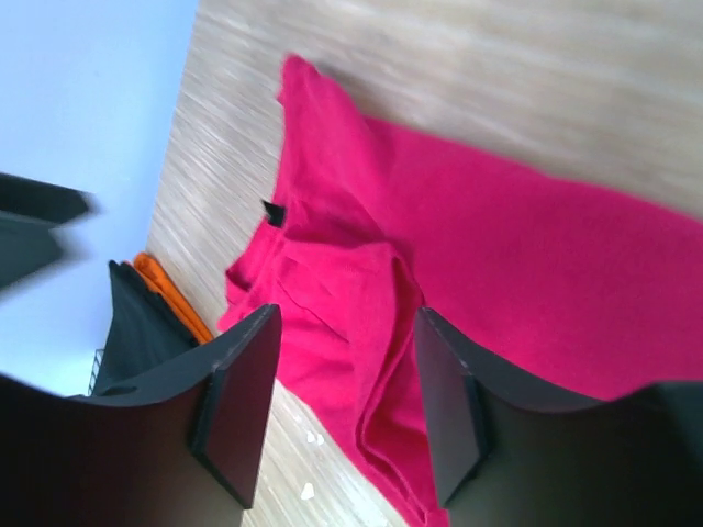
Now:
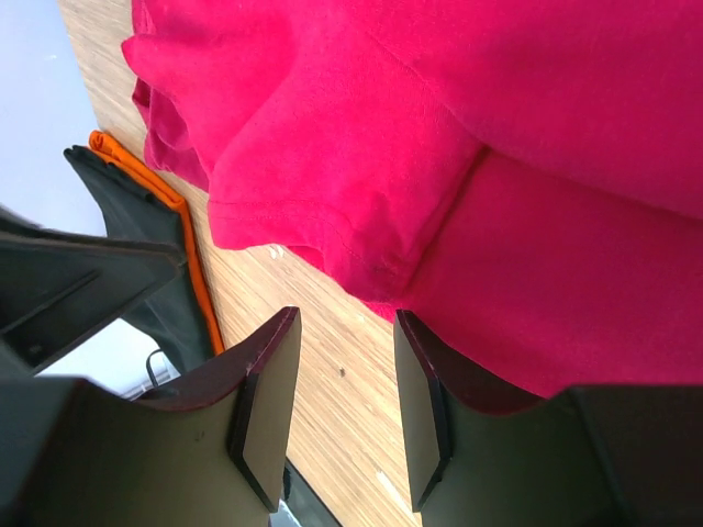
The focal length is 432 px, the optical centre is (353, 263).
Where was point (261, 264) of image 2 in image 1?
[291, 439]
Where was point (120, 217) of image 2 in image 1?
[144, 340]
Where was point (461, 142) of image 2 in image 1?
hidden
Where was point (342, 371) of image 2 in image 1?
out of view
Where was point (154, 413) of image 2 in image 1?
on the gripper
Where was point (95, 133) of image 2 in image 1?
[142, 255]
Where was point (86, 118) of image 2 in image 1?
[127, 229]
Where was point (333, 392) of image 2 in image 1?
out of view
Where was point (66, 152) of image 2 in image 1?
[111, 263]
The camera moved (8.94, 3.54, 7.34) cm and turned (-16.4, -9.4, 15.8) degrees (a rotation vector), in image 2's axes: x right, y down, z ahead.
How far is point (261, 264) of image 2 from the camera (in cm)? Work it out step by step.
In image 1: (291, 439)
Lens distortion: small
Without the rotation = (291, 439) rotated by (16.4, 9.4, -15.8) degrees = (394, 307)
Disparity in x = 394 - 261 = 133 px
Pixels from centre = 394 - 353 = 41 px
Depth = (focal length * move right - pixels from centre * move ahead) / disparity = (432 * 8.94 - 41 * 7.34) / 133 = (3862.08 - 300.94) / 133 = 3561.14 / 133 = 26.8 cm
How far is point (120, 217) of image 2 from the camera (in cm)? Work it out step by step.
In image 1: (144, 340)
Lens distortion: small
Without the rotation = (144, 340) rotated by (16.4, 9.4, -15.8) degrees = (239, 256)
Disparity in x = 239 - 120 = 119 px
Pixels from centre = 239 - 353 = -114 px
Depth = (focal length * move right - pixels from centre * move ahead) / disparity = (432 * 8.94 - (-114) * 7.34) / 119 = (3862.08 - (-836.76)) / 119 = 4698.84 / 119 = 39.5 cm
